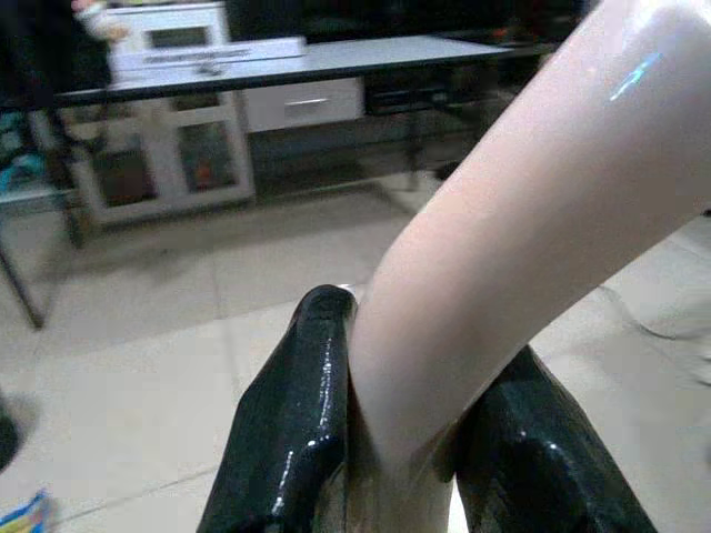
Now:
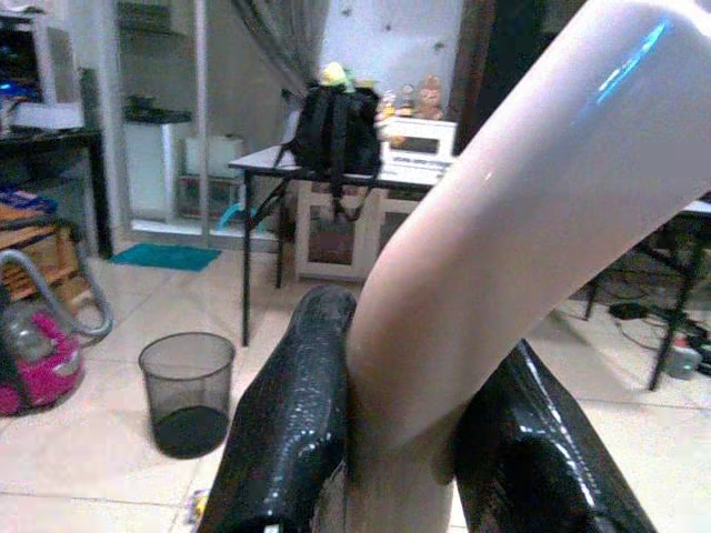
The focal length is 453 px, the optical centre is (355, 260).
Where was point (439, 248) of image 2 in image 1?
moved
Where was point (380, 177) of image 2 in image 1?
[117, 87]
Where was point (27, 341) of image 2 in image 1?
out of view
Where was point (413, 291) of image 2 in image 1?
moved
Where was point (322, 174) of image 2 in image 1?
[31, 99]
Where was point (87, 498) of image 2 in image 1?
out of view
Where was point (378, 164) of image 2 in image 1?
[107, 72]
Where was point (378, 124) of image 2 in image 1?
[81, 16]
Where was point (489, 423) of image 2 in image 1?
on the gripper
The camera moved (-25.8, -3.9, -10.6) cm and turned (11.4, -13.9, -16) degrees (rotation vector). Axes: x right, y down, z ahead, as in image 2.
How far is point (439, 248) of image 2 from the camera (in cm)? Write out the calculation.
Same point in image 1: it moved, so can't triangulate
Depth by eye ~ 5.7 cm
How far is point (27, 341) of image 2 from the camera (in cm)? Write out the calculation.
Same point in image 1: out of view, so can't triangulate
Depth by eye ~ 112.9 cm
